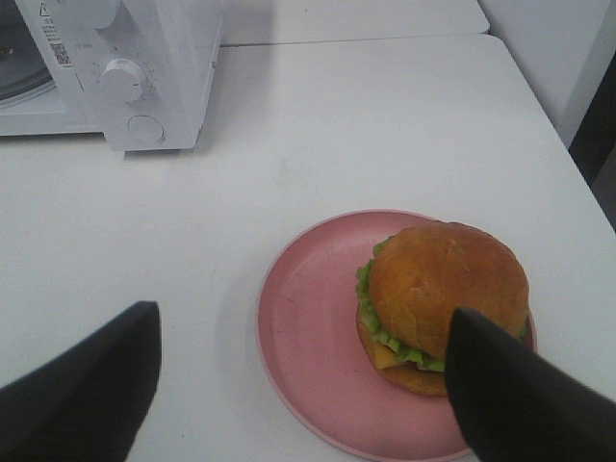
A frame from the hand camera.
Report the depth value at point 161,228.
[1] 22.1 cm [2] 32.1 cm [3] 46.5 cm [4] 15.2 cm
3
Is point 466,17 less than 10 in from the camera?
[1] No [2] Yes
1
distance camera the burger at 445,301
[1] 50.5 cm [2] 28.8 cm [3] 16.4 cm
2
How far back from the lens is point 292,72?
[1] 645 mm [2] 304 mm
1
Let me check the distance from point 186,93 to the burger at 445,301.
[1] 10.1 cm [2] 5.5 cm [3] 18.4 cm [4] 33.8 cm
4
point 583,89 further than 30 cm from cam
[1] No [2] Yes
2
